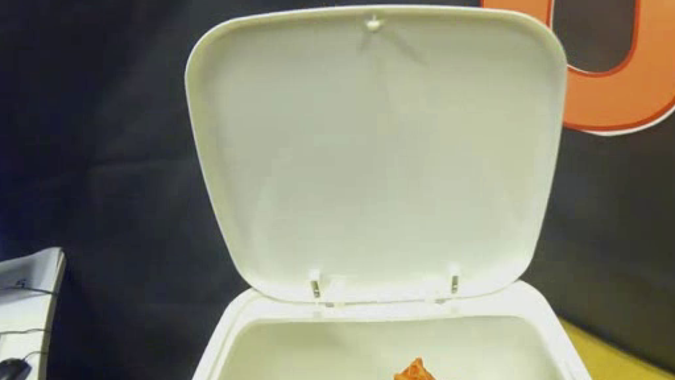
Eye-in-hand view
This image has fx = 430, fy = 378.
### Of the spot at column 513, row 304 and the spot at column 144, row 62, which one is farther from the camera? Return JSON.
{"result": "spot at column 144, row 62"}

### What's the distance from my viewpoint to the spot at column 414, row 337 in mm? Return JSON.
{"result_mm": 284}

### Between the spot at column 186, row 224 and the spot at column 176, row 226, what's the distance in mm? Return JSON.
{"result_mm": 27}

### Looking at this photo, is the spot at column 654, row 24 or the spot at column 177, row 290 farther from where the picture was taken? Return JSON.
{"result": "spot at column 177, row 290"}

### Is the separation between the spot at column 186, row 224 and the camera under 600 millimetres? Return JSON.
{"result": false}

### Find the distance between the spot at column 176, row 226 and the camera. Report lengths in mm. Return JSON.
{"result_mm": 961}

